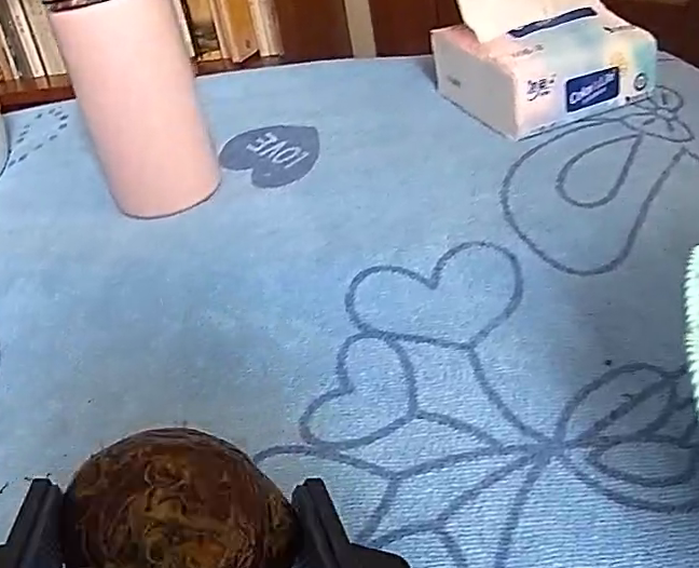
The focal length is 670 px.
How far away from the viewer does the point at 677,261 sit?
277mm

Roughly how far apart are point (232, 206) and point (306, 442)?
163 mm

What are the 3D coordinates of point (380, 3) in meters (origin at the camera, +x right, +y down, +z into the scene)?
(0.078, -0.503, 1.136)

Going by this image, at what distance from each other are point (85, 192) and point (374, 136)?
0.590ft

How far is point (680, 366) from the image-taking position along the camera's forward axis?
0.758 feet

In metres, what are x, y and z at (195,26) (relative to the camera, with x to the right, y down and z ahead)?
(-0.249, -0.455, 1.084)

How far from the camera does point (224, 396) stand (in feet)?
0.79

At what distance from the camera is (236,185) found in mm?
364

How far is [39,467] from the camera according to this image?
21.7cm

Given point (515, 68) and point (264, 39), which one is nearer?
point (515, 68)

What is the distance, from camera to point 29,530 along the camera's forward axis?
3.47 inches

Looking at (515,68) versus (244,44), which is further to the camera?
(244,44)

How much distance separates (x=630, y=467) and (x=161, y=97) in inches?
10.57

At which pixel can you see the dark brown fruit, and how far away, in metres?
[176,543], 0.095 metres

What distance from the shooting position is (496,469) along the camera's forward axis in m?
0.20

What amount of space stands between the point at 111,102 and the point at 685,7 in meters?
1.02

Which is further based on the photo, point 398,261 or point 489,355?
point 398,261

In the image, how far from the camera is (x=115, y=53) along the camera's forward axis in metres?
0.29
